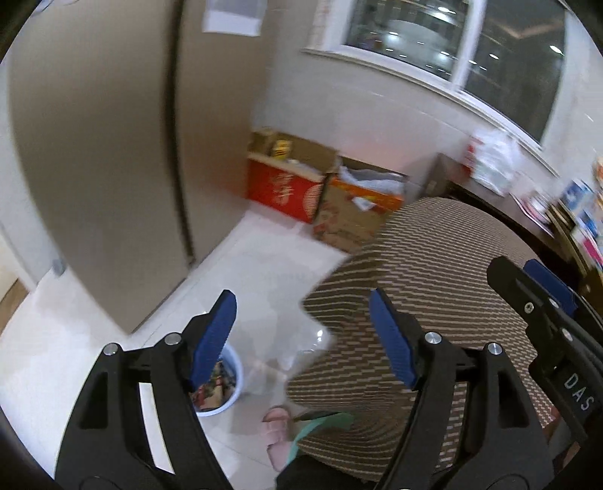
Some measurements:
Work out whether pixel (374, 264) or pixel (181, 221) is the more distant one. -> Pixel (181, 221)
How far is pixel (207, 364) from where the picture was taken? -> Approximately 7.2cm
Depth estimate for pixel (360, 371), please. -> Approximately 19.6cm
How far are pixel (362, 127) and pixel (181, 221) from each other? -> Approximately 96.3cm
